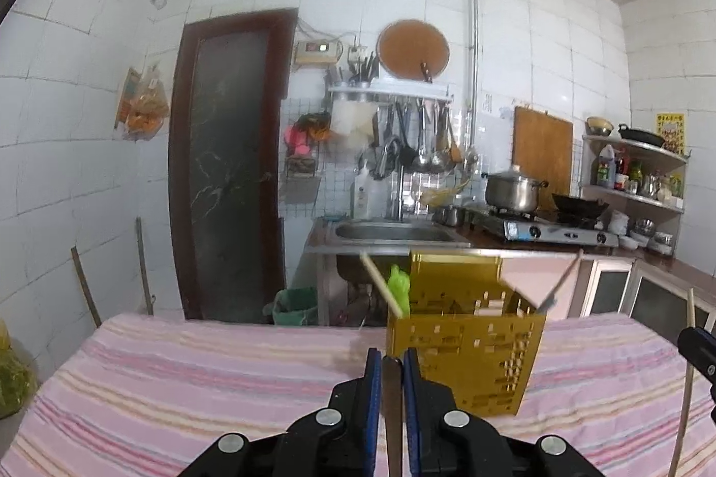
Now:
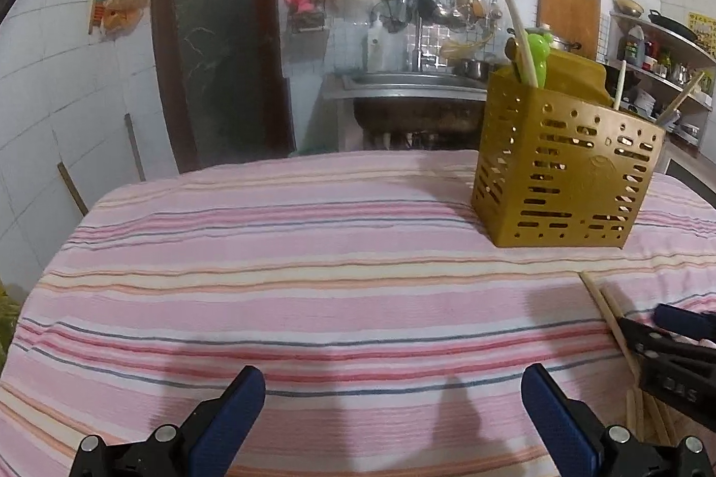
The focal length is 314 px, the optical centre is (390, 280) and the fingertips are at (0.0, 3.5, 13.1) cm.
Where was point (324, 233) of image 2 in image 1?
[266, 404]
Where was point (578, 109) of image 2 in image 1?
[442, 325]
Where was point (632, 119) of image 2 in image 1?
[500, 319]
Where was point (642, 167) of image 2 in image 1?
[520, 351]
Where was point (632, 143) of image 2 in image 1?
[504, 337]
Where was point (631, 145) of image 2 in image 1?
[503, 339]
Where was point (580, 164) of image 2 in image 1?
[450, 365]
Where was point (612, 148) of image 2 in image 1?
[482, 347]
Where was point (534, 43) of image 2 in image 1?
[393, 282]
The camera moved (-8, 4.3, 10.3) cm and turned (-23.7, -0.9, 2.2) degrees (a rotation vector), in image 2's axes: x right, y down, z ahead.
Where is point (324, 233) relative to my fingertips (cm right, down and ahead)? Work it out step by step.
In image 1: (266, 404)
Lens distortion: too large to triangulate
Depth by eye ≈ 24.2 cm
Right of the camera = (x - centre x) · depth / focal length = (324 - 390) · 24.2 / 314 = -5.1 cm
Down from the camera = (y - centre y) · depth / focal length = (233 - 280) · 24.2 / 314 = -3.6 cm
From the fingertips = (right, down, depth) - fingertips = (-5.1, -3.6, 24.2) - (0.0, 3.5, 13.1) = (-5.1, -7.1, 11.1) cm
Between the fingers? no
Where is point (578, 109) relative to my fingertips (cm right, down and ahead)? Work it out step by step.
In image 1: (442, 325)
Lens distortion: too large to triangulate
Depth by eye ≈ 16.3 cm
Right of the camera ≈ 12.9 cm
Down from the camera ≈ -11.7 cm
From the fingertips = (right, down, depth) - fingertips = (12.9, -11.7, 16.3) - (0.0, 3.5, 13.1) = (12.9, -15.2, 3.2) cm
Between the fingers? no
